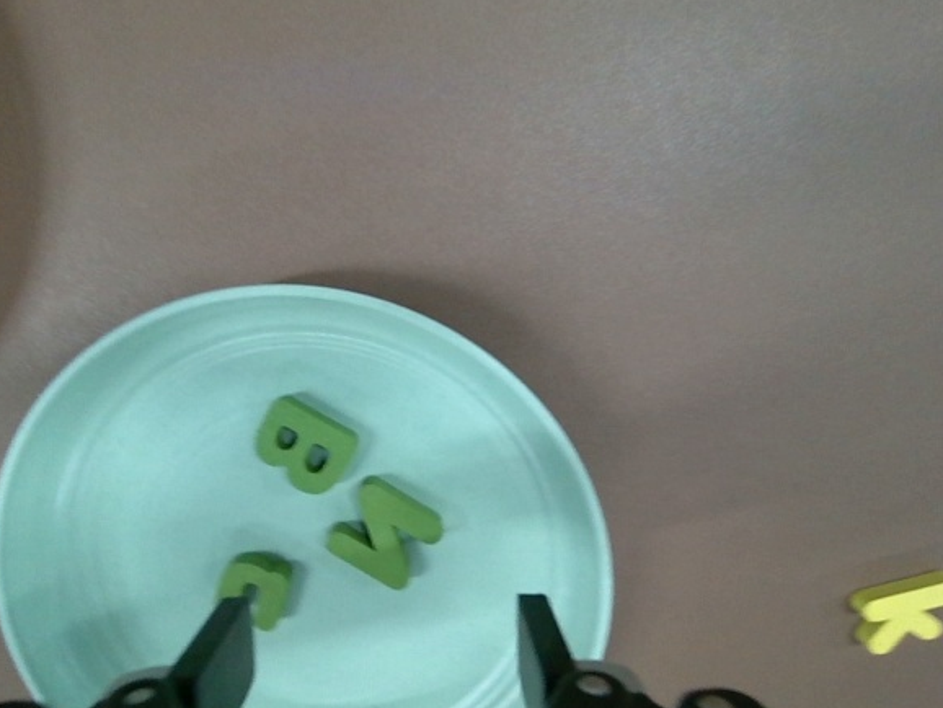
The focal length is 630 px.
Query: To aim straight at the pale green plate seen at <115, 483>, how far up or down in the tool frame should the gripper travel? Tell me briefly.
Result: A correction of 2.2 cm up.
Query: how far from the yellow letter seen at <901, 612> are the gripper tips right now
Use a full sentence.
Result: The fingertips are 18.3 cm from the yellow letter seen at <901, 612>.
Query: How far should the end effector advance along its axis to be level with the pale green plate seen at <115, 483>? Tell me briefly.
Result: 4.9 cm or so.
Query: Lateral shift needed to align the end effector with the pale green plate seen at <115, 483>? Tell me briefly.
Result: Probably 9.2 cm to the left.
